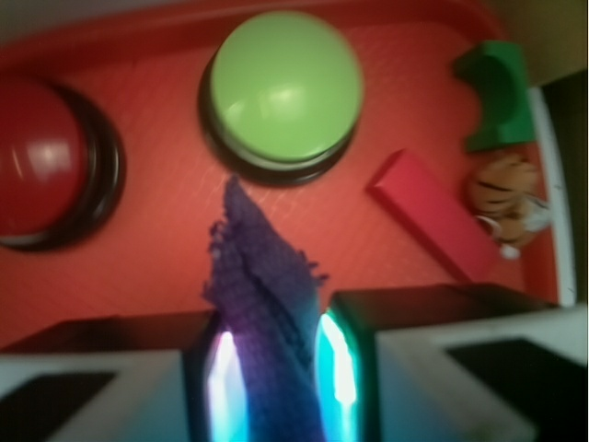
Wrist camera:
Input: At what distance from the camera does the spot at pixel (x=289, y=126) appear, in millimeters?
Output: The spot at pixel (x=289, y=126) sits about 157mm away.
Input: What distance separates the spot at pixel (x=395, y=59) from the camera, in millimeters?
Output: Looks like 199mm.
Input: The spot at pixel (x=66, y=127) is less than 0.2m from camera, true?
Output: yep
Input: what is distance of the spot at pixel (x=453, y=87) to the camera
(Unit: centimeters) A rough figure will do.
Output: I'd say 21cm.
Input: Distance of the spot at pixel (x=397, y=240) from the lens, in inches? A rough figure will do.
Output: About 8in.
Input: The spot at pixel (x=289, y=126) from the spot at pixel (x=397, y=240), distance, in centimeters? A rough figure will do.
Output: Roughly 10cm.
